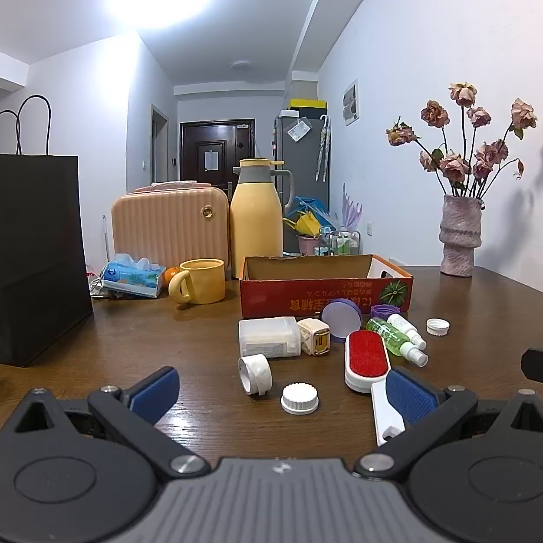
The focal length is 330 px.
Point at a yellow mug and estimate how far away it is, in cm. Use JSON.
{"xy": [200, 282], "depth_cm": 64.5}
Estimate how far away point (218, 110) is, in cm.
442.2
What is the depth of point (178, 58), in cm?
308.5
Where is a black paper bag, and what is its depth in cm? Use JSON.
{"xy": [31, 256], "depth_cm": 40.4}
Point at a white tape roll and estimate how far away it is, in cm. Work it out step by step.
Location: (255, 374)
Opposite edges: (252, 355), (259, 395)
Apparent size = sqrt((259 - 252)^2 + (395 - 355)^2) = 41 px
Real size ≈ 4.6 cm
Distance from the camera = focal length * real size / apparent size = 330 * 4.6 / 41 = 37.0 cm
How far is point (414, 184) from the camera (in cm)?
152.6
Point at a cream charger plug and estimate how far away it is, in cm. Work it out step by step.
Location: (314, 342)
Opposite edges: (312, 318), (318, 355)
Apparent size = sqrt((318 - 312)^2 + (355 - 318)^2) = 37 px
Real size ≈ 5.3 cm
Distance from the camera = focal length * real size / apparent size = 330 * 5.3 / 37 = 47.3 cm
